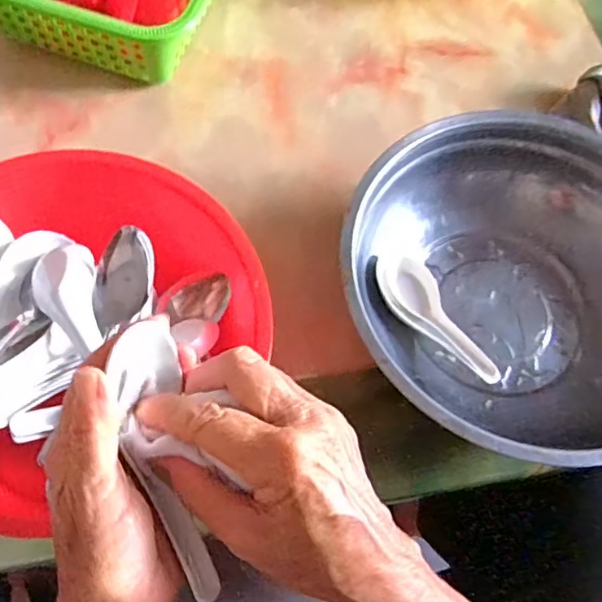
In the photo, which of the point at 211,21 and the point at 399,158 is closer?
the point at 399,158

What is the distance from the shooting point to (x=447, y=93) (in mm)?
583

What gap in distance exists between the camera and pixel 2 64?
529 mm

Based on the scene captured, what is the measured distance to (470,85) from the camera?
0.594 meters

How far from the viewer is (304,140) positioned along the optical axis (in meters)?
0.537

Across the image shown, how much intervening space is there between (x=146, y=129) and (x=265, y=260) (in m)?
0.158

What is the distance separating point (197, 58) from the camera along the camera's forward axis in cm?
56.2

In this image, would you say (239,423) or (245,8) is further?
(245,8)

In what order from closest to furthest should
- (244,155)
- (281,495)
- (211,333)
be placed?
(281,495) < (211,333) < (244,155)

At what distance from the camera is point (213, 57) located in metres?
0.565

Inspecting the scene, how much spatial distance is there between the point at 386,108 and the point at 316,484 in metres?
0.414

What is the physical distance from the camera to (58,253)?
383 millimetres

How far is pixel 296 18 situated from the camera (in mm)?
601

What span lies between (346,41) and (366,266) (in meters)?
0.257

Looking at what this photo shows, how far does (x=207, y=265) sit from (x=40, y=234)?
0.390 feet

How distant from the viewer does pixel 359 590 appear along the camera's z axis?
23.3 centimetres

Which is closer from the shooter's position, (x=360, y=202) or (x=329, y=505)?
(x=329, y=505)

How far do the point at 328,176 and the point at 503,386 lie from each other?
0.721 feet

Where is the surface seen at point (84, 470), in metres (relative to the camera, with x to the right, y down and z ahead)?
(-0.088, 0.068, 0.226)

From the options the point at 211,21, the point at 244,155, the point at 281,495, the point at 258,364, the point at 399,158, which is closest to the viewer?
the point at 281,495

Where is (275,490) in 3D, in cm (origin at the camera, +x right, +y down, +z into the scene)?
(-1.1, 7.4, 22.5)

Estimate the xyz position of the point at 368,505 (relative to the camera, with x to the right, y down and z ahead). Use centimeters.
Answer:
(2.8, 8.8, 25.2)

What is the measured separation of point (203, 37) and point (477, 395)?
403mm
